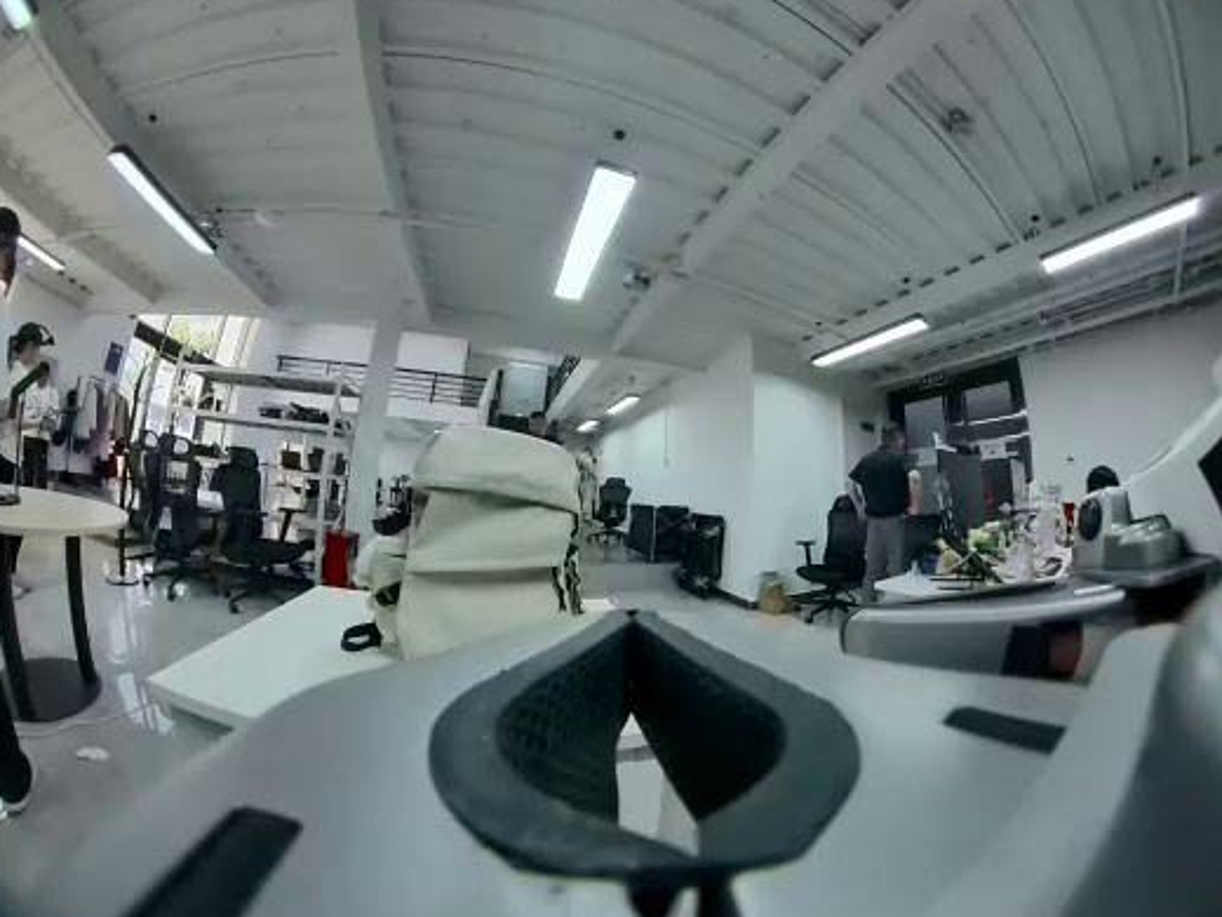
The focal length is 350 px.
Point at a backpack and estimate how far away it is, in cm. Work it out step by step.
Pixel: (485, 549)
Opposite edges: (407, 541), (574, 541)
Size in the image = 574 - 407 = 167 px
Physical size ≈ 26.0 cm
Depth = focal length * physical size / size in the image = 350 * 26.0 / 167 = 54.5 cm
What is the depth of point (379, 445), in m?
3.023
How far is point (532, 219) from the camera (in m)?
2.176
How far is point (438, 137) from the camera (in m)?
1.432
